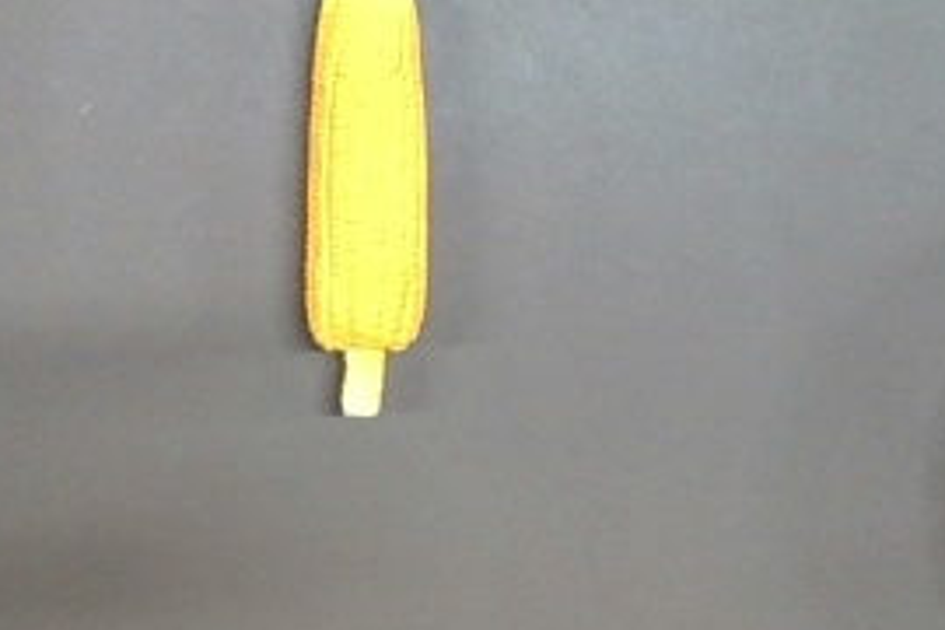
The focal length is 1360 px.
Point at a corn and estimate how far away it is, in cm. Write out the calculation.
Pixel: (369, 85)
Edges: (309, 159), (425, 159)
Span in pixels = 425 - 309 = 116 px
Real span ~ 4.7 cm
Distance = focal length * real span / span in pixels = 1360 * 4.7 / 116 = 55.1 cm
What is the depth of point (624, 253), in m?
0.588
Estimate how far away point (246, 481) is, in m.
0.609
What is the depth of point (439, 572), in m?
0.616
